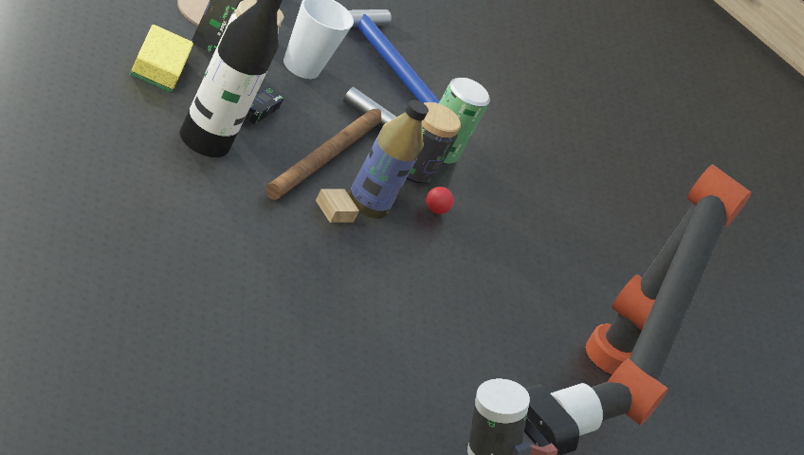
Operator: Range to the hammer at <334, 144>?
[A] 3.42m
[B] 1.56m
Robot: A
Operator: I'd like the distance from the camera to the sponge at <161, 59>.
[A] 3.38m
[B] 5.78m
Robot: A
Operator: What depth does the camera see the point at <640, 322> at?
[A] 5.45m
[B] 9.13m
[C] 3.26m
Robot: C
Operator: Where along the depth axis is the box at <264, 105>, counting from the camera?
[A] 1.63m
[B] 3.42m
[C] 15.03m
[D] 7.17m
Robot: B
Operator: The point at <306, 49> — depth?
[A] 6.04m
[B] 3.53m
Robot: B
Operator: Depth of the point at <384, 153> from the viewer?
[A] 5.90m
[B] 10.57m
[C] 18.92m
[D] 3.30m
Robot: D
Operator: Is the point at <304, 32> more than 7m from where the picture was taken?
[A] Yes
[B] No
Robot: B
